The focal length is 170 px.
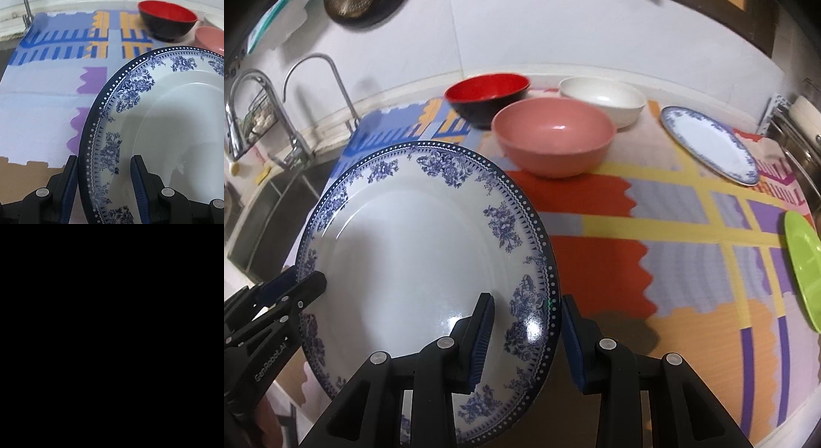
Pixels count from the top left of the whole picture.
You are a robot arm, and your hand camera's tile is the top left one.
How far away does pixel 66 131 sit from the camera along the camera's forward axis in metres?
0.192

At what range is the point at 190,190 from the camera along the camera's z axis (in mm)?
123

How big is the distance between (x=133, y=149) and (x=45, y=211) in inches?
3.11

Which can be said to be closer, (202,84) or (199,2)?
(202,84)

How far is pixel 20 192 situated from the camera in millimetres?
146

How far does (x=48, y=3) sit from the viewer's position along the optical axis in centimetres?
37.4

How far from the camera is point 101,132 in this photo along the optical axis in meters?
0.124

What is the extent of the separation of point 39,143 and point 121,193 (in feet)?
0.379

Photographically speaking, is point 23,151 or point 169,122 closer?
point 169,122

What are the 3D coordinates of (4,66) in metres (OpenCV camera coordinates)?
(-0.223, -0.097, 0.303)

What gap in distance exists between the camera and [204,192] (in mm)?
122

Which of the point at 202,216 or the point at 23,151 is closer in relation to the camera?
the point at 202,216

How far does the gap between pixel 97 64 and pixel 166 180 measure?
20.4cm

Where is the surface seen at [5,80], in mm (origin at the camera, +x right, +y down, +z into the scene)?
(-183, -55, 256)

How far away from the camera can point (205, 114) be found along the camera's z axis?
0.149 meters

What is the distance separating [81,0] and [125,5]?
0.380 ft

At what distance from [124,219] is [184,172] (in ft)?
0.205

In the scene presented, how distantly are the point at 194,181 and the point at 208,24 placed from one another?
33.7 cm

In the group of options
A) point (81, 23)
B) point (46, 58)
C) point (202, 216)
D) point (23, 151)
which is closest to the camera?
point (202, 216)

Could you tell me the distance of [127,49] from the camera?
0.297 metres

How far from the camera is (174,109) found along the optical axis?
0.482 feet

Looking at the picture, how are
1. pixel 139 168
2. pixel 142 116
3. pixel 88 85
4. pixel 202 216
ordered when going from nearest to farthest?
1. pixel 202 216
2. pixel 139 168
3. pixel 142 116
4. pixel 88 85

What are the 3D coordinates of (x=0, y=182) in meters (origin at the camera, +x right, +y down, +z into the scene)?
(-0.122, 0.077, 0.151)
